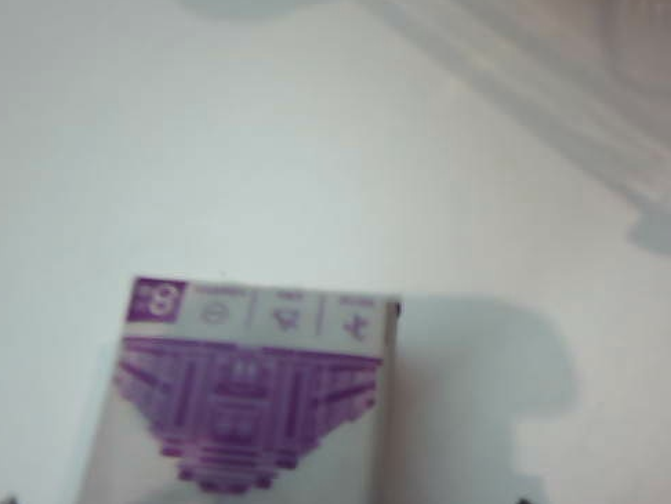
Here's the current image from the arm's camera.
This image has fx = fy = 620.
Seen from the camera, the point at (243,410) lies at a depth of 11.1 cm.
From the point at (561,4) to the point at (597,247) it is 8.5 cm.
Relative to the camera, the point at (667,149) sits at a depth of 17.3 cm.
